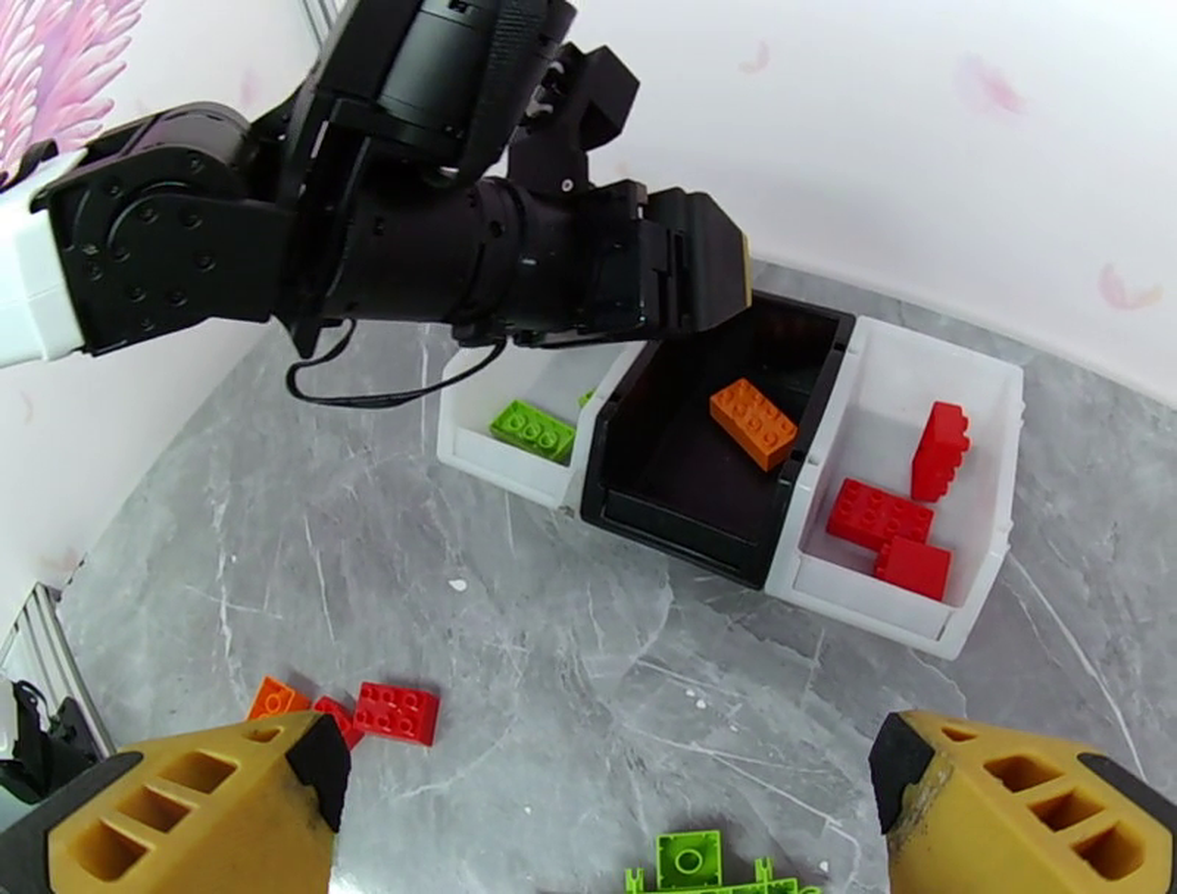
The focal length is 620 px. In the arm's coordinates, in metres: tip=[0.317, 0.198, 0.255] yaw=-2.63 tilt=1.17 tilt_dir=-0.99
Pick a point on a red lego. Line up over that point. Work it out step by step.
Red lego: at (390, 712)
Spot straight below the gripper: (684, 831)
Error right in the picture ≈ -0.169 m
Error up in the picture ≈ 0.070 m
Picture right, in the arm's axes = (cos(yaw), sin(yaw)) = (cos(-2.63), sin(-2.63)) = (-0.872, -0.490)
Picture up, in the arm's axes = (-sin(yaw), cos(yaw)) = (0.490, -0.872)
Move = error right × picture right + error up × picture up = -0.169 × (-0.872, -0.490) + 0.070 × (0.490, -0.872) = (0.182, 0.022) m
New position = tip + move = (0.317, 0.198) + (0.182, 0.022) = (0.499, 0.220) m
Distance to move = √(0.182² + 0.022²) = 0.183 m
Lined up already (within 0.02 m)? 0.183 ≥ 0.02, so no
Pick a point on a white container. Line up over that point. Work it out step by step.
White container: at (896, 371)
Spot straight below the gripper: (684, 831)
Error right in the picture ≈ 0.167 m
Error up in the picture ≈ 0.258 m
Picture right, in the arm's axes = (cos(yaw), sin(yaw)) = (cos(-2.63), sin(-2.63)) = (-0.872, -0.490)
Picture up, in the arm's axes = (-sin(yaw), cos(yaw)) = (0.490, -0.872)
Move = error right × picture right + error up × picture up = 0.167 × (-0.872, -0.490) + 0.258 × (0.490, -0.872) = (-0.019, -0.307) m
New position = tip + move = (0.317, 0.198) + (-0.019, -0.307) = (0.298, -0.109) m
Distance to move = √((-0.019)² + (-0.307)²) = 0.308 m
Lined up already (within 0.02 m)? 0.308 ≥ 0.02, so no
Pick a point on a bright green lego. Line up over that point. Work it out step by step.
Bright green lego: at (524, 427)
Spot straight below the gripper: (684, 831)
Error right in the picture ≈ -0.096 m
Error up in the picture ≈ 0.280 m
Picture right, in the arm's axes = (cos(yaw), sin(yaw)) = (cos(-2.63), sin(-2.63)) = (-0.872, -0.490)
Picture up, in the arm's axes = (-sin(yaw), cos(yaw)) = (0.490, -0.872)
Move = error right × picture right + error up × picture up = -0.096 × (-0.872, -0.490) + 0.280 × (0.490, -0.872) = (0.221, -0.197) m
New position = tip + move = (0.317, 0.198) + (0.221, -0.197) = (0.538, 0.001) m
Distance to move = √(0.221² + (-0.197)²) = 0.296 m
Lined up already (within 0.02 m)? 0.296 ≥ 0.02, so no
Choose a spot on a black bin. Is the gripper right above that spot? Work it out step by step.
Black bin: at (659, 424)
Spot straight below the gripper: (684, 831)
Error right in the picture ≈ 0.002 m
Error up in the picture ≈ 0.261 m
Picture right, in the arm's axes = (cos(yaw), sin(yaw)) = (cos(-2.63), sin(-2.63)) = (-0.872, -0.490)
Picture up, in the arm's axes = (-sin(yaw), cos(yaw)) = (0.490, -0.872)
Move = error right × picture right + error up × picture up = 0.002 × (-0.872, -0.490) + 0.261 × (0.490, -0.872) = (0.126, -0.229) m
New position = tip + move = (0.317, 0.198) + (0.126, -0.229) = (0.443, -0.031) m
Distance to move = √(0.126² + (-0.229)²) = 0.261 m
Lined up (within 0.02 m)? 0.261 ≥ 0.02, so no
